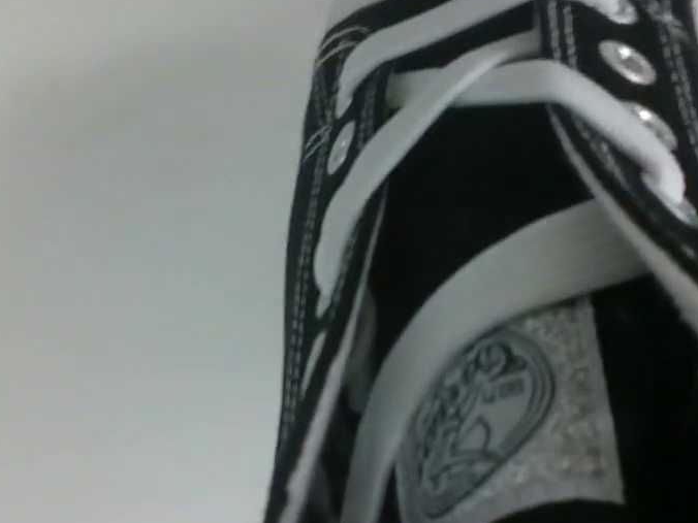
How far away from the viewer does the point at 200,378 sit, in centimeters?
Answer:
30.0 cm
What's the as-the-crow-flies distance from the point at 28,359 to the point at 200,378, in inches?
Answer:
2.3 in
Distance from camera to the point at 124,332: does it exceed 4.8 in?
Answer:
yes
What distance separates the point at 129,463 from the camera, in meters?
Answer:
0.304 m
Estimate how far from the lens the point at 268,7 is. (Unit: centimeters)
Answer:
29.7 cm
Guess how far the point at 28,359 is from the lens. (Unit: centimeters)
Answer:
31.0 cm
